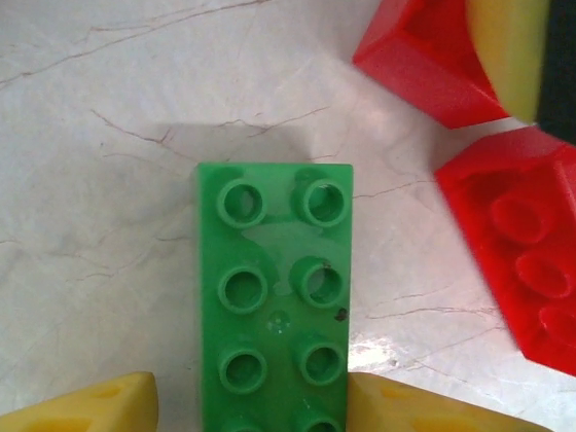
> In the camera's view, should the gripper head right or left to get from the studs-up red brick at pixel 526,266 to the smooth-faced red brick at pixel 418,56?
left
> Scanning the photo from the right edge inward, does the studs-up red brick at pixel 526,266 show up earlier than the green eight-stud brick at pixel 274,318?
yes
> Moving a pointer leftward across the image, is the smooth-faced red brick at pixel 418,56 reached after the green eight-stud brick at pixel 274,318?
no
> Reading the picture upward from its lower edge, which comes last, the smooth-faced red brick at pixel 418,56 or the green eight-stud brick at pixel 274,318?
the smooth-faced red brick
> With y pointing up, when moving the mouse from the smooth-faced red brick at pixel 418,56 to the studs-up red brick at pixel 526,266, is the vertical offset positive or negative?
negative
